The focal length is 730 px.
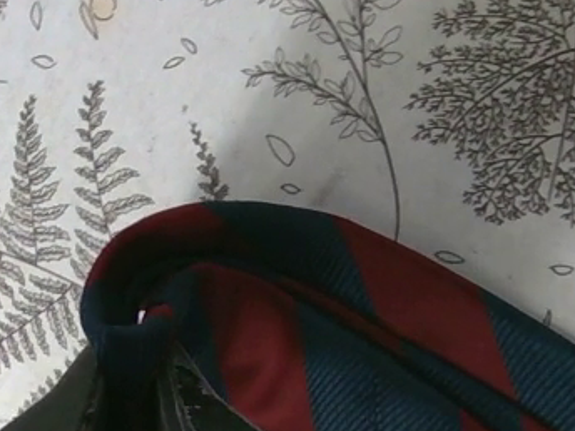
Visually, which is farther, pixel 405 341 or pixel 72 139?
pixel 72 139

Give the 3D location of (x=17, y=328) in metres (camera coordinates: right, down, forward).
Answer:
(-0.073, 0.031, 0.186)

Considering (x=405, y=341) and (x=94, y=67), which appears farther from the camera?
(x=94, y=67)

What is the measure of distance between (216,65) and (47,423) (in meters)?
0.105

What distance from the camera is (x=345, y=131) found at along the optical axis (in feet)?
0.550

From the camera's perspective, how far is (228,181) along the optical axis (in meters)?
0.173

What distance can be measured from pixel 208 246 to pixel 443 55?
6.4 centimetres

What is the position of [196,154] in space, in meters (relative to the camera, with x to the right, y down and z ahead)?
(-0.022, -0.015, 0.175)

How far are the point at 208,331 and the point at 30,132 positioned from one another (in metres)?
0.074

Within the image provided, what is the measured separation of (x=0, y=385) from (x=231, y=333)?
76 mm

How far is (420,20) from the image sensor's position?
6.47 inches

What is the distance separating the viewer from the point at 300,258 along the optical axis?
0.157 metres

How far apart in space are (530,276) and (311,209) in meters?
0.047

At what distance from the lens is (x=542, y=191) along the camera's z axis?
160 mm

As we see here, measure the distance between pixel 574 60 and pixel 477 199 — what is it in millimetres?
32

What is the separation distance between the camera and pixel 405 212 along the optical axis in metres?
0.165

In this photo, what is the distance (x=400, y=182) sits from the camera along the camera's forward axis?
0.543 ft

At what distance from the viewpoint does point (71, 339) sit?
0.183 m

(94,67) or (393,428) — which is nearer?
(393,428)

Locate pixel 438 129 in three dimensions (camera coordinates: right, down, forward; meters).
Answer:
(0.031, -0.018, 0.164)

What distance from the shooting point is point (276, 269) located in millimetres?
158
